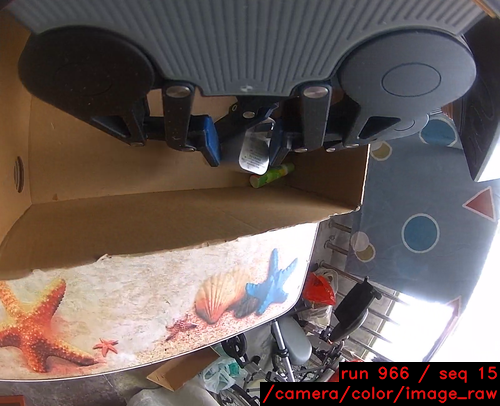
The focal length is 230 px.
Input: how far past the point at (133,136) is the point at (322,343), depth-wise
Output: Just about 43.9 inches.
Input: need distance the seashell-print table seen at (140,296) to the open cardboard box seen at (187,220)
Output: Just about 5.6 inches.
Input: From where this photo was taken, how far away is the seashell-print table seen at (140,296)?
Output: Depth: 9.0 inches.
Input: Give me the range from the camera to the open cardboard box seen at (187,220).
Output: It's about 5.7 inches away.
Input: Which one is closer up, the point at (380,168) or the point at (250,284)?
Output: Looks like the point at (250,284).
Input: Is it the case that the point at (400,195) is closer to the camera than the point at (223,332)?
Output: No
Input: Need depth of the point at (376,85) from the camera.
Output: Looks like 1.9 inches.
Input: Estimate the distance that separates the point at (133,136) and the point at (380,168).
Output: Best guess: 53.5 inches.
